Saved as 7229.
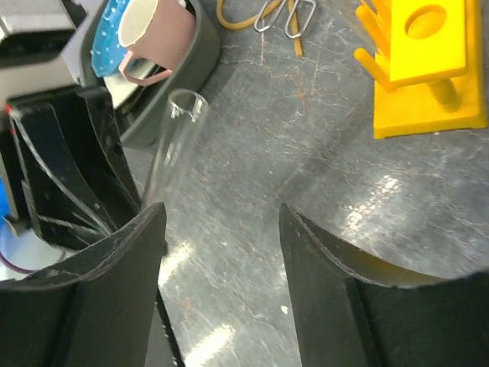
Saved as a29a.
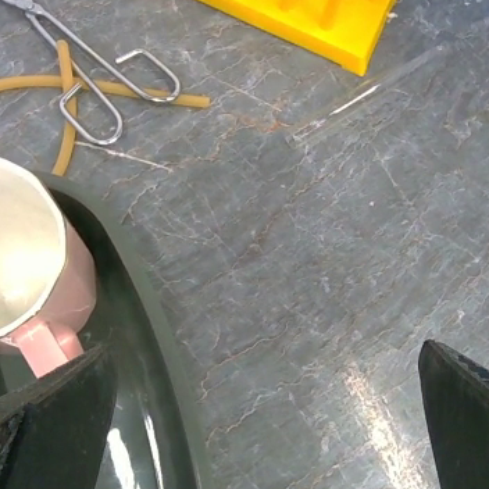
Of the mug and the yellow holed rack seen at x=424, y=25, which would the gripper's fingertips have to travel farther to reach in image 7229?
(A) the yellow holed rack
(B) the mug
B
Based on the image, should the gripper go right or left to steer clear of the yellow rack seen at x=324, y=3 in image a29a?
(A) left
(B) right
A
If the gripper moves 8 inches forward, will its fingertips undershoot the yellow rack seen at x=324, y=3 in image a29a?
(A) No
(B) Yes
B
